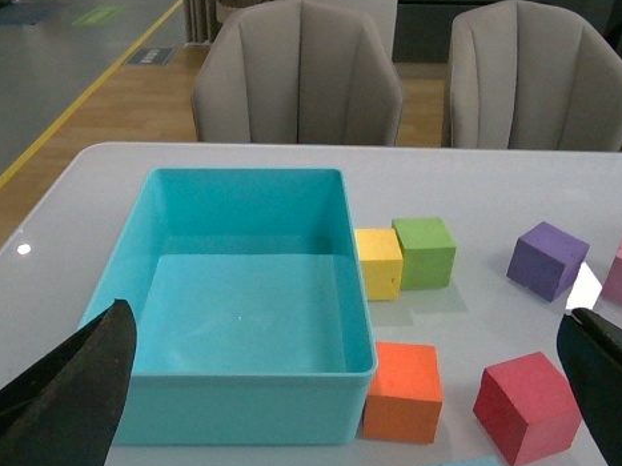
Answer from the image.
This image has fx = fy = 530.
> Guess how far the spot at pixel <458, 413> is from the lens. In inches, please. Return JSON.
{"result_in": 19.3}
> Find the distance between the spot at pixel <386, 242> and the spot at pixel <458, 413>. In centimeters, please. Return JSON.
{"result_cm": 19.3}
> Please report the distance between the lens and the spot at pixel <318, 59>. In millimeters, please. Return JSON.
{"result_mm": 1033}
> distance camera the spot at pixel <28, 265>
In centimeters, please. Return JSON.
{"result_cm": 65.0}
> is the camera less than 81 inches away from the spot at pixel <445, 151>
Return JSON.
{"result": true}
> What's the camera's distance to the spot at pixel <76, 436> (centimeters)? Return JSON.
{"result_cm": 8.0}
